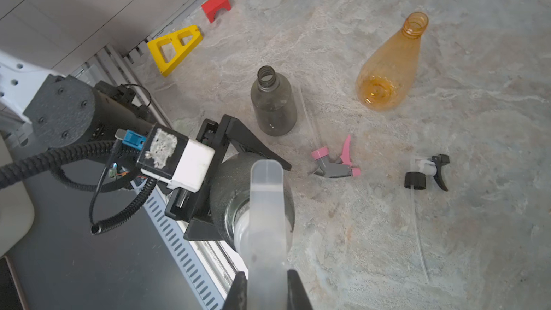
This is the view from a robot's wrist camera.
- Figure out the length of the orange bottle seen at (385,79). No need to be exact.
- Approximately 181 mm.
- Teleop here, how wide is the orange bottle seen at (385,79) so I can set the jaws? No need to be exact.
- roughly 70 mm
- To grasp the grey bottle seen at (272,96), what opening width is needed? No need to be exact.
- Around 68 mm across.
